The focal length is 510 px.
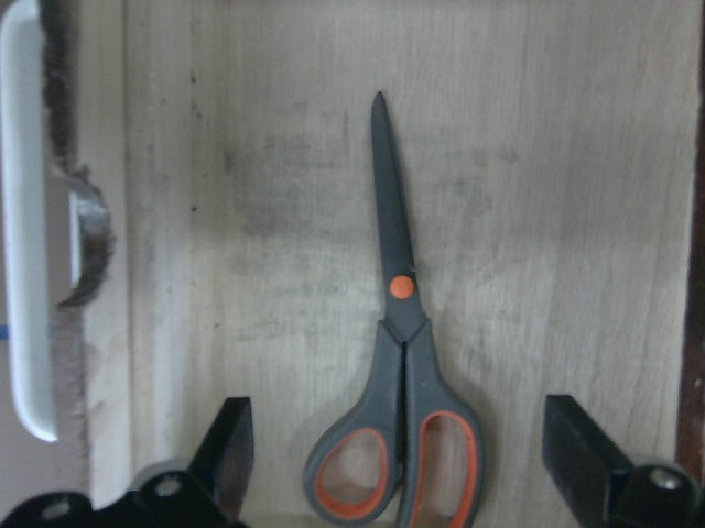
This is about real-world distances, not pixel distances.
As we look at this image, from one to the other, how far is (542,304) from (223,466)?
14.1cm

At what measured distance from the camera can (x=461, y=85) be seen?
19.8cm

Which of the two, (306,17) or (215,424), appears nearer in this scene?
(215,424)

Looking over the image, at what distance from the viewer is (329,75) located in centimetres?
20.1

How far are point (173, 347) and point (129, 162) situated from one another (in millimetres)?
72

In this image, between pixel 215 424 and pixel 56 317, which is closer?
pixel 215 424

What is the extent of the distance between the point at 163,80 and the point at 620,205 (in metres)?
0.179

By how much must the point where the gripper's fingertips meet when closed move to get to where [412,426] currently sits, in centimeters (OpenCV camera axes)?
(0.9, 0.4, 3.5)

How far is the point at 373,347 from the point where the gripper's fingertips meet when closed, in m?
0.050

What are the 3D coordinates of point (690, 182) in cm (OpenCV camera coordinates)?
(13.1, -3.2, 20.0)

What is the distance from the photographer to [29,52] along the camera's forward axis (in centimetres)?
17.4

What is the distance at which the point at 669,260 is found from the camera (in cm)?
20.4

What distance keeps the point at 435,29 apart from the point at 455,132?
0.041m

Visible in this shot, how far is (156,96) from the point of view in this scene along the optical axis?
17.8cm

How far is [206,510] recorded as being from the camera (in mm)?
95

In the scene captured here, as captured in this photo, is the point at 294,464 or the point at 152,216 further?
the point at 294,464

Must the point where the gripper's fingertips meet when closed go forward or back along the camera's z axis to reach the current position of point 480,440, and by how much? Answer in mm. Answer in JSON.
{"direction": "forward", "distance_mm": 39}

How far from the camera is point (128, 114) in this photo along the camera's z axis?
16.6 cm

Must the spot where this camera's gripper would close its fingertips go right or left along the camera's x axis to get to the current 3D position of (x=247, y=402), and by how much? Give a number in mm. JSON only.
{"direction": "left", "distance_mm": 43}

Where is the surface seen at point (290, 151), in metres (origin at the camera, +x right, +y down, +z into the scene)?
(-0.027, -0.045, 0.203)

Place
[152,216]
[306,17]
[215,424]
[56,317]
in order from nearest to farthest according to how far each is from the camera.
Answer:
[215,424] → [56,317] → [152,216] → [306,17]

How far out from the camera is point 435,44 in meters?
0.198

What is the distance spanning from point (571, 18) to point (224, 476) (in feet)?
0.649

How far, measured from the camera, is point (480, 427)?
202 millimetres

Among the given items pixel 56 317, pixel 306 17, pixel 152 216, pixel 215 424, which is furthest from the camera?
pixel 306 17

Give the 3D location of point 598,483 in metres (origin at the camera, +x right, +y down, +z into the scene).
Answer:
(0.055, 0.050, 0.116)
